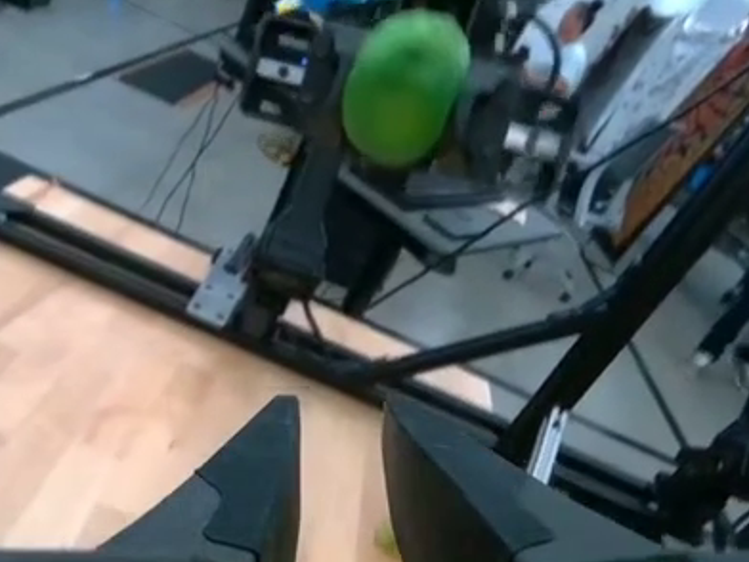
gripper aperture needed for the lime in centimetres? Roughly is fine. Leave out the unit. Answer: 4
